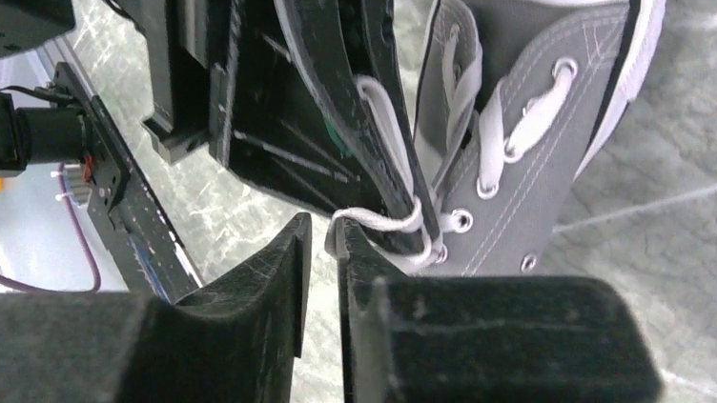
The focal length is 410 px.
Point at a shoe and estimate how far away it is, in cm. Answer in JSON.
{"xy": [547, 12], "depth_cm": 14.5}
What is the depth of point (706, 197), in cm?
15.9
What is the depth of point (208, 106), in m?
0.149
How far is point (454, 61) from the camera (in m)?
0.170
